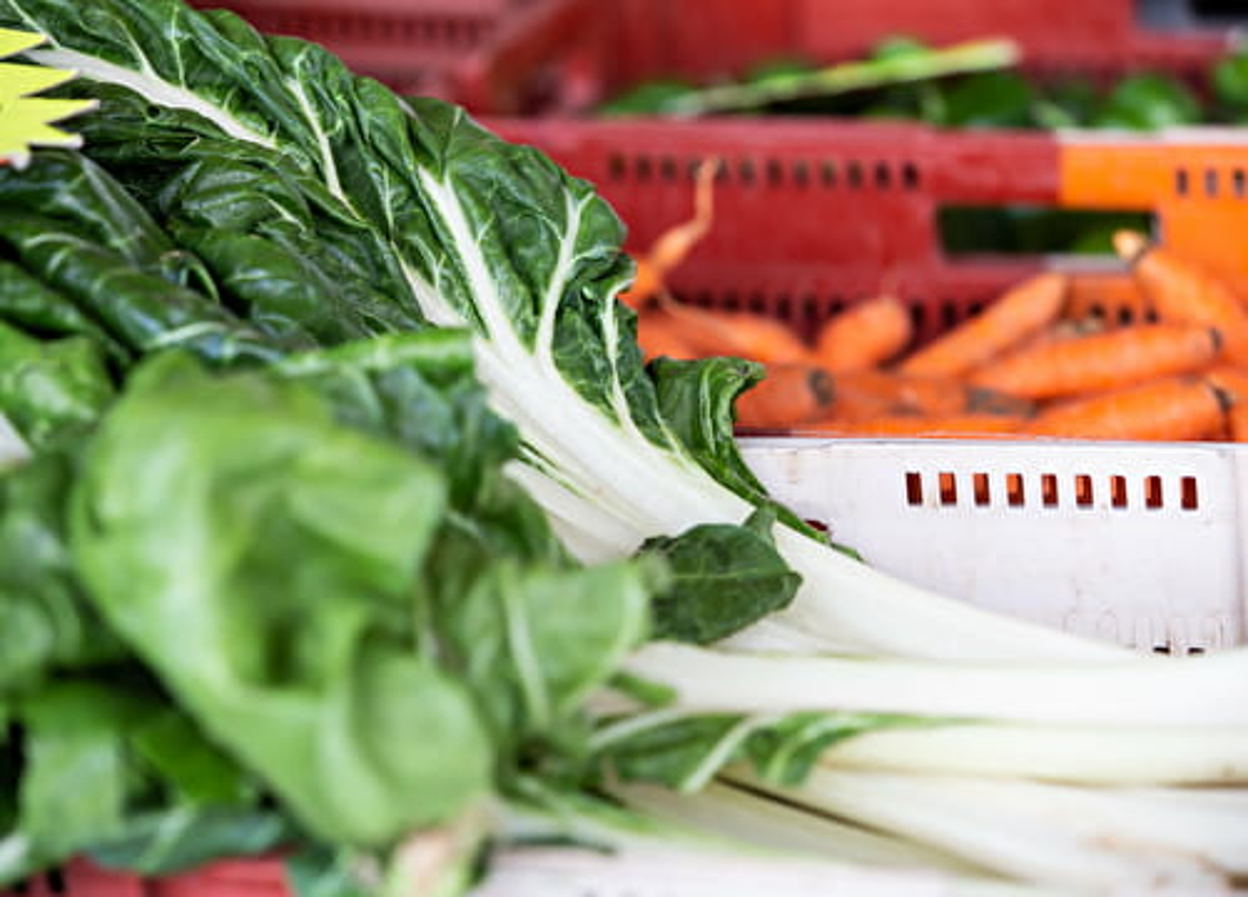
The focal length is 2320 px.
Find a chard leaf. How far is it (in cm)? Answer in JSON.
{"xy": [282, 591], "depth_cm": 94.3}
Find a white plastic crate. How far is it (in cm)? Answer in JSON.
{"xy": [1042, 529], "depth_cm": 131.1}
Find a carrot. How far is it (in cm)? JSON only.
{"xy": [1102, 360], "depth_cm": 170.1}
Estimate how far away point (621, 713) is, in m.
1.085
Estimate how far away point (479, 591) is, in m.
0.996
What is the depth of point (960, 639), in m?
1.188
